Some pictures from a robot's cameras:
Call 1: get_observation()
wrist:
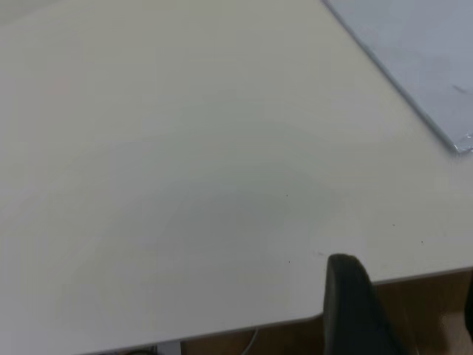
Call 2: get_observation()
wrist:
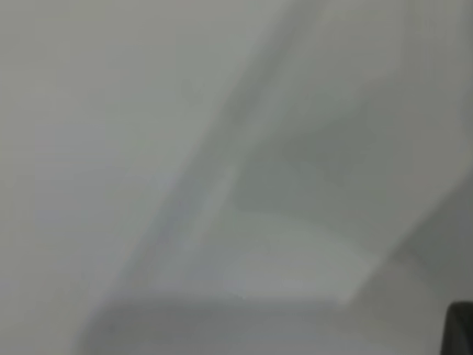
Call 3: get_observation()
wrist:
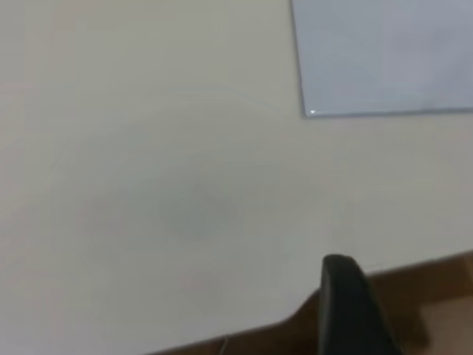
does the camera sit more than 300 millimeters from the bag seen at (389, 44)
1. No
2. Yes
2. Yes
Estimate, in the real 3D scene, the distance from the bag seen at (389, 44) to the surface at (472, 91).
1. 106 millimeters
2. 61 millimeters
1. 106 millimeters
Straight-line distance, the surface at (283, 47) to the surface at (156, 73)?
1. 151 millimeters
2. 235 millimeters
1. 151 millimeters
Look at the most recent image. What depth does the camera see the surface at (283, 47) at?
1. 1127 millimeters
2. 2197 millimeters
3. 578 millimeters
3. 578 millimeters
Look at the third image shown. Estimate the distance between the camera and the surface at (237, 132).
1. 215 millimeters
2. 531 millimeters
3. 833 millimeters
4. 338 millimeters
2. 531 millimeters
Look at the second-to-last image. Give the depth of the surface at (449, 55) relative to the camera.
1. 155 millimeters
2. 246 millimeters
2. 246 millimeters
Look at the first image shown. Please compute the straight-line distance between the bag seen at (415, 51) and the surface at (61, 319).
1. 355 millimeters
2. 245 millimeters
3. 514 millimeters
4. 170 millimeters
3. 514 millimeters
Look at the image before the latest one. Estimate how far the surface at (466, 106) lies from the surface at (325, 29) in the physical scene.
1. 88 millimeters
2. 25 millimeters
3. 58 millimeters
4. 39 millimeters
3. 58 millimeters
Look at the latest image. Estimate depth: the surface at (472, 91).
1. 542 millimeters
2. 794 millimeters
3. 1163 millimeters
1. 542 millimeters
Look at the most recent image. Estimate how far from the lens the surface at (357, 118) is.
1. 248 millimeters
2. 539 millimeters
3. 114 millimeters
2. 539 millimeters
